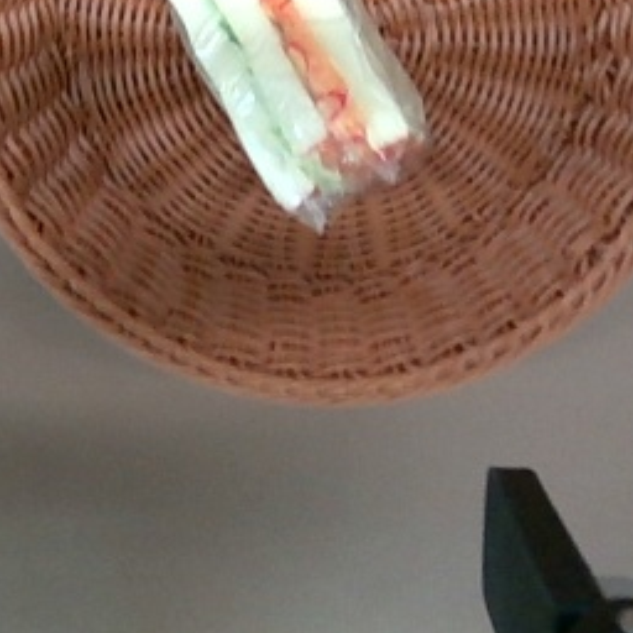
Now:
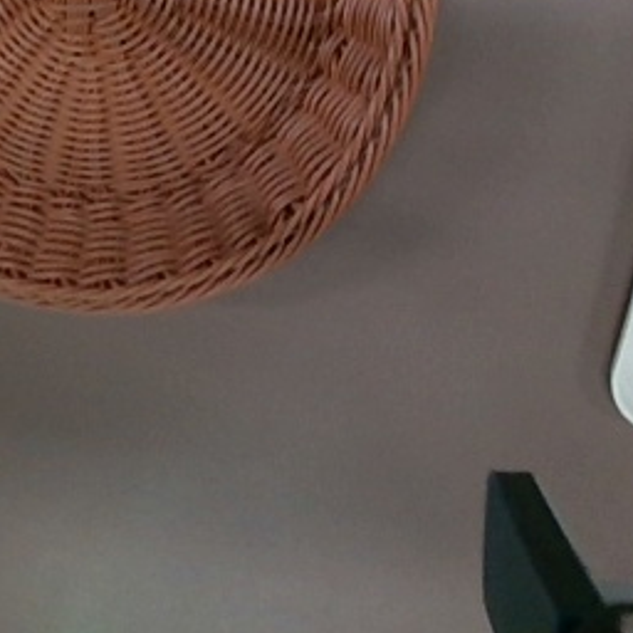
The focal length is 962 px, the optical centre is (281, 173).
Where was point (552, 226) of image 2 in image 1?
out of view
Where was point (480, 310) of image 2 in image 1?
out of view
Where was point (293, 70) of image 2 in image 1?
[558, 103]
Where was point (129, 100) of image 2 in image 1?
hidden
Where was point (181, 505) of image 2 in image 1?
[467, 594]
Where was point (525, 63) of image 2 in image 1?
out of view
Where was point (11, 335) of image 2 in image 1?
[266, 441]
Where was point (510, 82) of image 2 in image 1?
out of view
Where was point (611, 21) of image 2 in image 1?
out of view
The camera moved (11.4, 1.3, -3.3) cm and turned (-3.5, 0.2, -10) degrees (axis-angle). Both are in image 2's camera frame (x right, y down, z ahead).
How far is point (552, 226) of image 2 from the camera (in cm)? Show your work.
In image 1: out of view, so can't triangulate
Depth ≈ 46.5 cm
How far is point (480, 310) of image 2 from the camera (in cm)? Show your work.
In image 1: out of view, so can't triangulate
Depth ≈ 48.4 cm
